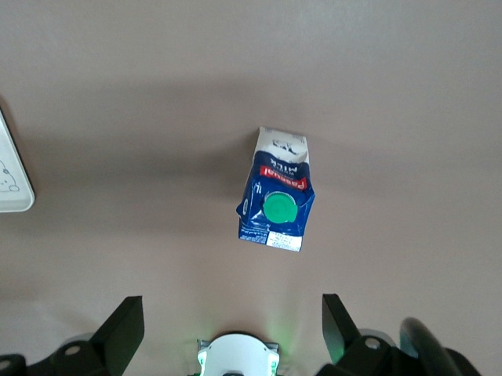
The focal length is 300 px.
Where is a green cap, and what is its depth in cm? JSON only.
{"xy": [279, 205], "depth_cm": 31.6}
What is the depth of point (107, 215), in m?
0.567
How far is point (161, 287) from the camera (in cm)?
63.6
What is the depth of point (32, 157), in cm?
52.3
